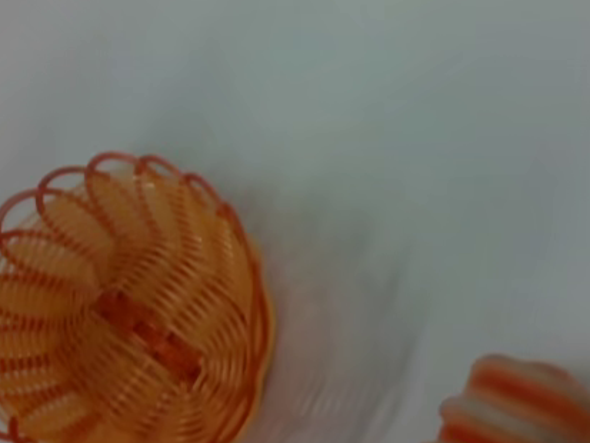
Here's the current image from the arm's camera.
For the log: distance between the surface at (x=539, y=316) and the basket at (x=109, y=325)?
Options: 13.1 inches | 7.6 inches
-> 7.6 inches
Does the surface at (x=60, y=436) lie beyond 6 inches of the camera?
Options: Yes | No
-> Yes
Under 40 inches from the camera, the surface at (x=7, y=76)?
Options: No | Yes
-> Yes
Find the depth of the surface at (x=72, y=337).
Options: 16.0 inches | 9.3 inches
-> 16.0 inches
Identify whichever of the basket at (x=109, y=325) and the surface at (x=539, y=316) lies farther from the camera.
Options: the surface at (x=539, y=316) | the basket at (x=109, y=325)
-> the basket at (x=109, y=325)
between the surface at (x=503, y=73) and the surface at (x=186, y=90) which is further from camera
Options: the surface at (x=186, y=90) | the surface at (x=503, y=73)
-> the surface at (x=186, y=90)
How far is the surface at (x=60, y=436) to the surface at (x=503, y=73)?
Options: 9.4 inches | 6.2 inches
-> 9.4 inches
